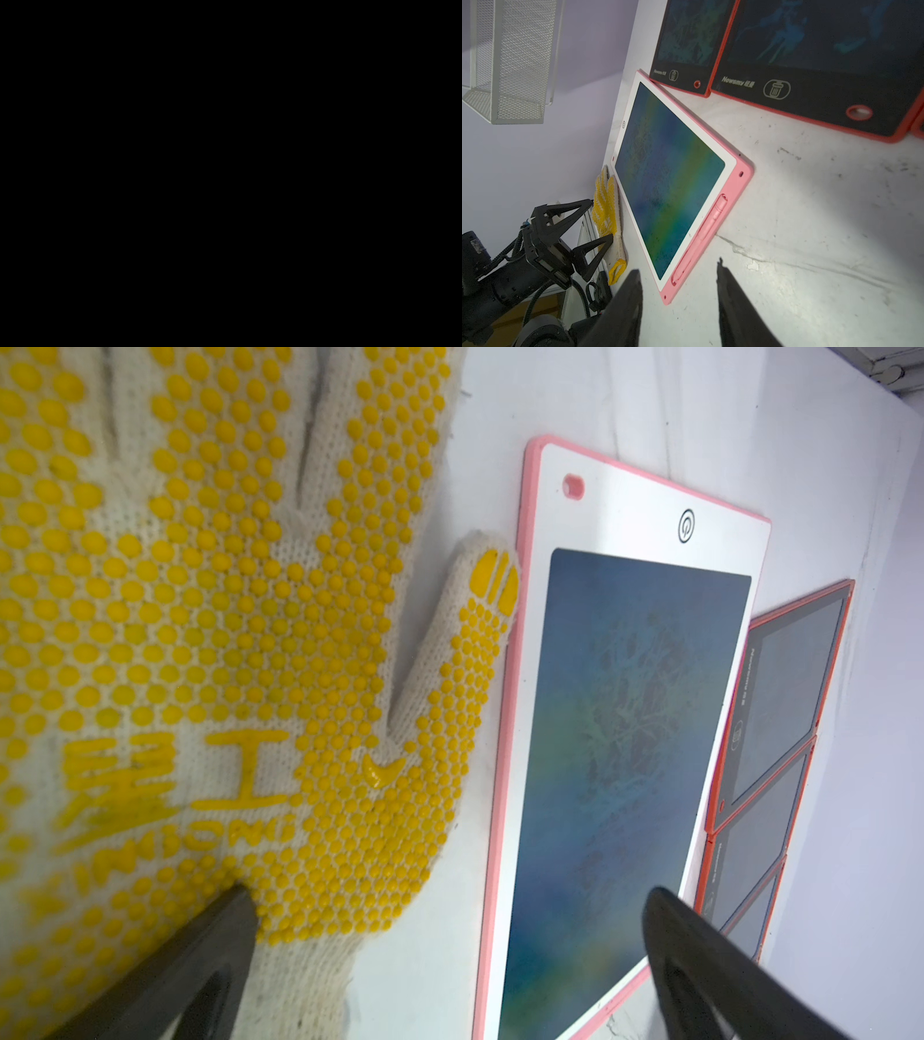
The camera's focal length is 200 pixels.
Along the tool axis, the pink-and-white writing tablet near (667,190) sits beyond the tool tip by 15.2 cm.
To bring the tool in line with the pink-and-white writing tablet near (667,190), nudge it left.
